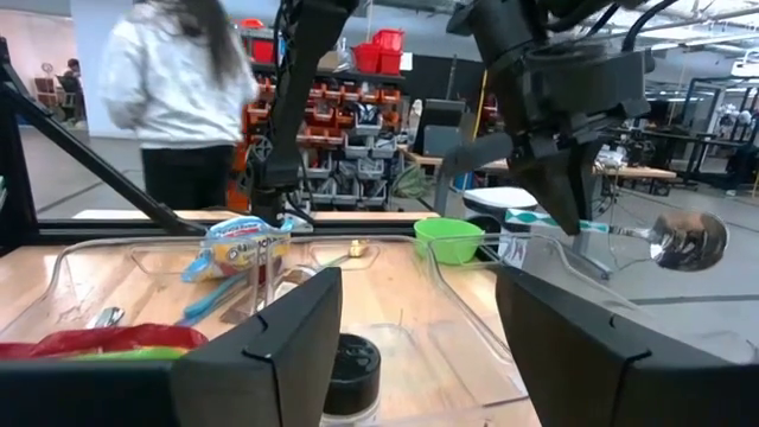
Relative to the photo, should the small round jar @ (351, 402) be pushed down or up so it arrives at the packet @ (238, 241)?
Up.
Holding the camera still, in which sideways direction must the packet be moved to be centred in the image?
Right.
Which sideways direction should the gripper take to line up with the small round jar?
Left.
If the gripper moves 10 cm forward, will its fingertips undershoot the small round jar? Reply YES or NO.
NO.
